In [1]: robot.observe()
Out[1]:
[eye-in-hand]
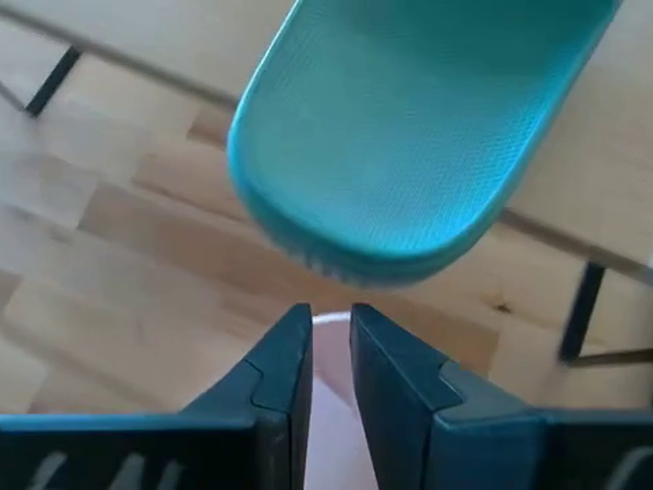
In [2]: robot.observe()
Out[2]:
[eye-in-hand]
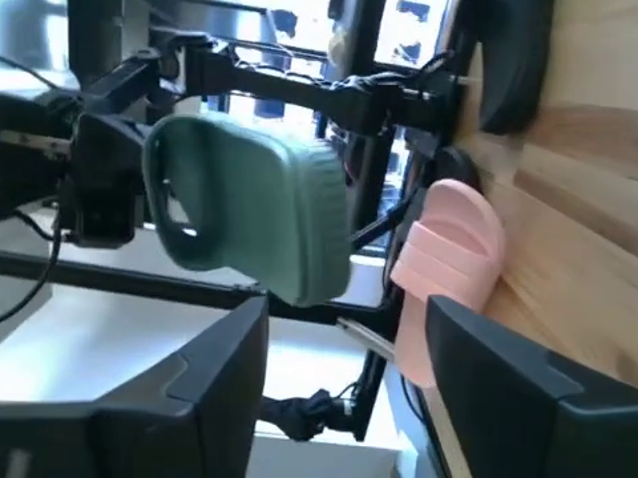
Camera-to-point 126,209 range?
37.4 cm.
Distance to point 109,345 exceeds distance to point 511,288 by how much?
262.5 cm.
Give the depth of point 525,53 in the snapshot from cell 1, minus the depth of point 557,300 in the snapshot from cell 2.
-22.1 cm.
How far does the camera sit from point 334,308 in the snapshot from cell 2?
76.2 cm.
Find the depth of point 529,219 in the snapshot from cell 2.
41.0 cm.
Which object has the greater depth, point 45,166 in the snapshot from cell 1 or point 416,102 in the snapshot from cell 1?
Point 45,166 in the snapshot from cell 1.
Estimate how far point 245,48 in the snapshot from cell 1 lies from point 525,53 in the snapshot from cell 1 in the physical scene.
9.5 cm.
